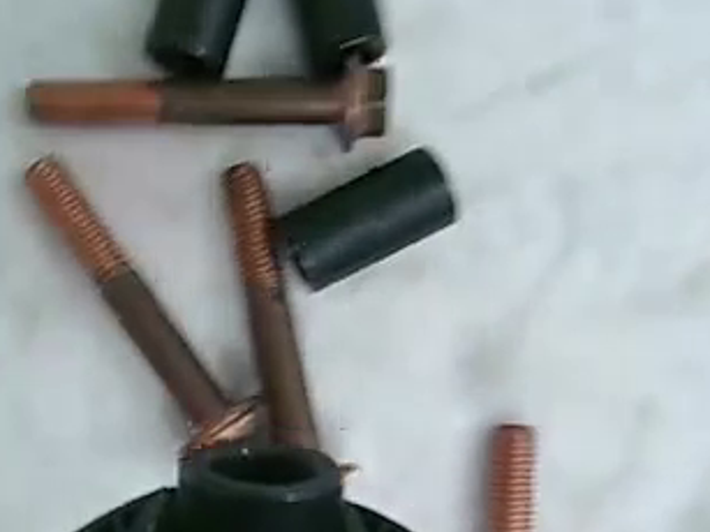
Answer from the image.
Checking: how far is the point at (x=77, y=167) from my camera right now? roughly 22 cm
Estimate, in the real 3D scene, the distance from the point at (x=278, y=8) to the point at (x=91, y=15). roughly 4 cm
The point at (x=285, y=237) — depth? roughly 21 cm
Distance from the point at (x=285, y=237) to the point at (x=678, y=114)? roughly 9 cm
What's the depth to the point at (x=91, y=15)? roughly 22 cm
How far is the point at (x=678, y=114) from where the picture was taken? roughly 23 cm
